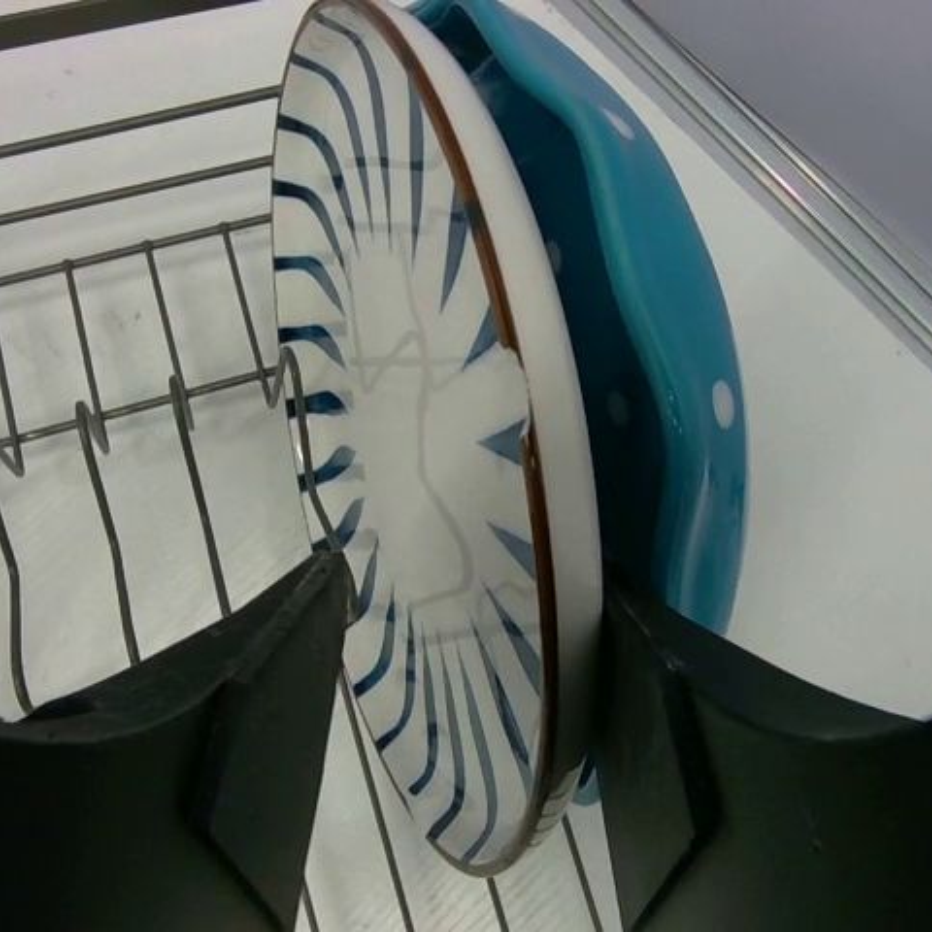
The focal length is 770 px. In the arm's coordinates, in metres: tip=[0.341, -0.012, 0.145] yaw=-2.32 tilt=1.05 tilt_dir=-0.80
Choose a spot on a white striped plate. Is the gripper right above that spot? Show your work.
White striped plate: pixel (426, 486)
Going straight down, the gripper lands at: (451, 575)
Gap right in the picture: about -0.006 m
Gap up in the picture: about 0.021 m
Picture right, in the arm's axes = (cos(yaw), sin(yaw)) = (cos(-2.32), sin(-2.32)) = (-0.681, -0.732)
Picture up, in the arm's axes = (-sin(yaw), cos(yaw)) = (0.732, -0.681)
Move = gap right * picture right + gap up * picture up = -0.006 * (-0.681, -0.732) + 0.021 * (0.732, -0.681) = (0.019, -0.010) m
Target = tip + move = (0.341, -0.012) + (0.019, -0.010) = (0.360, -0.022) m
Distance to move = sqrt(0.019^2 + (-0.010)^2) = 0.021 m
Lined up (within 0.02 m)? 0.021 >= 0.02, so no
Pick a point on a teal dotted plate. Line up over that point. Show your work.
Teal dotted plate: pixel (659, 369)
Going straight down, the gripper lands at: (451, 575)
Gap right in the picture: about 0.027 m
Gap up in the picture: about 0.027 m
Picture right, in the arm's axes = (cos(yaw), sin(yaw)) = (cos(-2.32), sin(-2.32)) = (-0.681, -0.732)
Picture up, in the arm's axes = (-sin(yaw), cos(yaw)) = (0.732, -0.681)
Move = gap right * picture right + gap up * picture up = 0.027 * (-0.681, -0.732) + 0.027 * (0.732, -0.681) = (0.001, -0.038) m
Target = tip + move = (0.341, -0.012) + (0.001, -0.038) = (0.342, -0.050) m
Distance to move = sqrt(0.001^2 + (-0.038)^2) = 0.038 m
Lined up already (within 0.02 m)? 0.038 >= 0.02, so no
